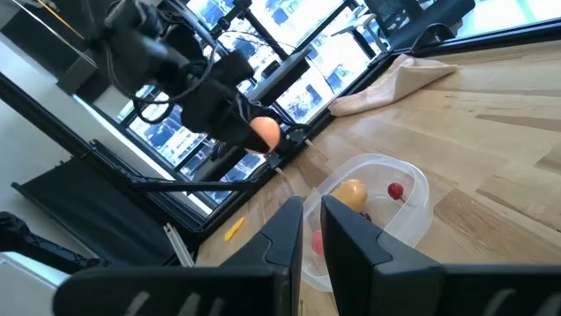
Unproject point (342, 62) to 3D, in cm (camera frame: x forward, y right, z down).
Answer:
(344.4, 76.1, -116.8)

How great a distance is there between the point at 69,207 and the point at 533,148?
289.4 cm

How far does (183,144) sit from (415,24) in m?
2.633

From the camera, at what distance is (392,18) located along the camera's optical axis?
2.336 metres

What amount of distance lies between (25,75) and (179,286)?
12.252 feet

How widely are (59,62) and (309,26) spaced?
267.7cm

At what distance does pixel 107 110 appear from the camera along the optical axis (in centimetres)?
311.3

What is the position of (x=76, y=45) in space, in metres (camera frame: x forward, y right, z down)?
(2.842, -2.036, -1.121)

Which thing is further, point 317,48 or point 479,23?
point 317,48

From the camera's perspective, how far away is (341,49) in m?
3.406

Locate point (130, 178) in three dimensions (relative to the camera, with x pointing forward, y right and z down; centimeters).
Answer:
(71.3, -37.3, 5.2)

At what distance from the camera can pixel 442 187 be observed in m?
0.326

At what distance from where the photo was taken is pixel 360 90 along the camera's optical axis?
2.604ft

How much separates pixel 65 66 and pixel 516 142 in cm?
365.5

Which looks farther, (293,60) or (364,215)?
(293,60)

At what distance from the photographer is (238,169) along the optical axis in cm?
116.3

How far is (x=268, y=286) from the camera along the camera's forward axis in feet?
0.113

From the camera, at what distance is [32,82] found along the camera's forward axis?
2.757 metres

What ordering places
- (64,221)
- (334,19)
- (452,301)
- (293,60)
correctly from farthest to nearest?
(334,19) > (64,221) > (293,60) > (452,301)

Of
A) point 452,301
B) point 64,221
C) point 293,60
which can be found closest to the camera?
point 452,301

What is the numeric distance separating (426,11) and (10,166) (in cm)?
354.2

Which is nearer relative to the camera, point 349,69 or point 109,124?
point 109,124

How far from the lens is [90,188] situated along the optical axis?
2.486 meters
